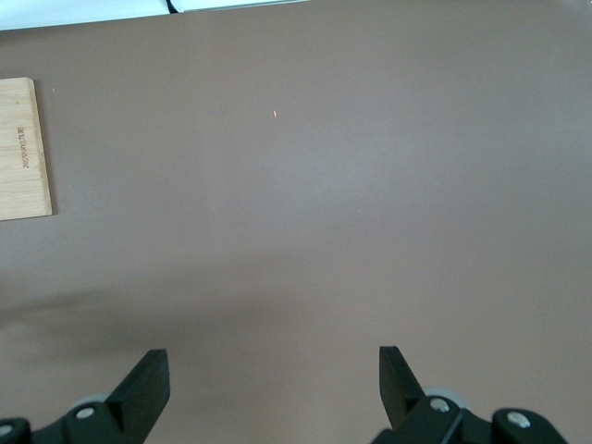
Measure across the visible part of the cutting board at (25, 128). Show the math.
Actual size ≈ 24.2 cm
Endpoints: (25, 78), (25, 216)
Size in the image = 216 - 78 = 138 px
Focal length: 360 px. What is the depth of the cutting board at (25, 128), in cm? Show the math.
Depth = focal length * actual size / size in the image = 360 * 24.2 / 138 = 63.1 cm
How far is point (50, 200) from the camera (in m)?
0.633
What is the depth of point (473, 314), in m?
0.660
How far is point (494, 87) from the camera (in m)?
0.648
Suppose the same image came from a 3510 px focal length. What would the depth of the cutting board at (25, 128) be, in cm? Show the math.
Depth = focal length * actual size / size in the image = 3510 * 24.2 / 138 = 615.5 cm
